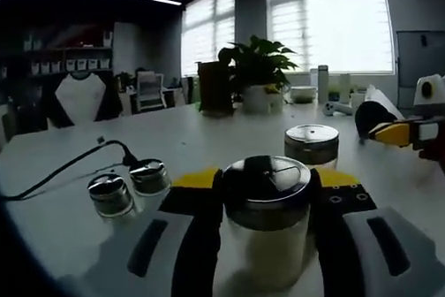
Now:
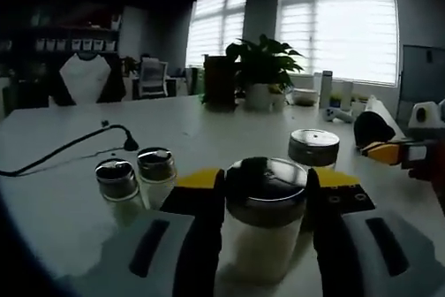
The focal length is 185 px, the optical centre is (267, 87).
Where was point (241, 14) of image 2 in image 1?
[231, 18]
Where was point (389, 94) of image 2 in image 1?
[388, 82]
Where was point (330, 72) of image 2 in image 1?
[326, 67]
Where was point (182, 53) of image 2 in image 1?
[176, 63]
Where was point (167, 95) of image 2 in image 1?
[165, 106]
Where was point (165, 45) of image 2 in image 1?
[158, 57]
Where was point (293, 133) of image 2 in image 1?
[289, 131]
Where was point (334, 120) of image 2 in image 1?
[334, 114]
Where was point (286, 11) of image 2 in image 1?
[276, 10]
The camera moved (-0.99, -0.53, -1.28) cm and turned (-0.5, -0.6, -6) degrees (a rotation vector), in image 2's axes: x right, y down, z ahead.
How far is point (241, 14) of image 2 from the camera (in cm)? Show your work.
Match in image 1: (231, 18)
Lens distortion: small
With the camera's turn undone = (231, 18) rotated by (0.5, 0.6, 6) degrees = (240, 13)
Shift in x = 240 - 241 = -1 px, too small to triangulate
Depth ≈ 318.0 cm
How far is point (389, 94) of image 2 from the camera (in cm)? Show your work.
Match in image 1: (388, 82)
Lens distortion: too large to triangulate
Depth ≈ 187.3 cm
